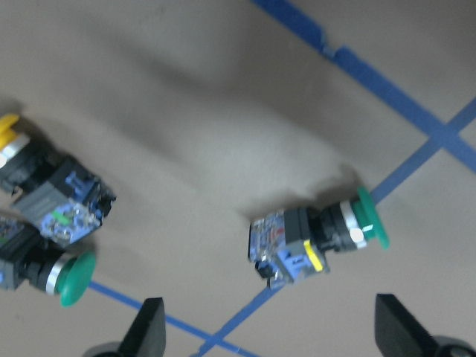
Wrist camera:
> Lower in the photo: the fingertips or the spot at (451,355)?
The spot at (451,355).
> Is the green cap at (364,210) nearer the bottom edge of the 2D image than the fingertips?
No.
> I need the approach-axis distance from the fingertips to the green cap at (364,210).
Approximately 3.6 cm.
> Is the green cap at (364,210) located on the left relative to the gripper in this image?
No
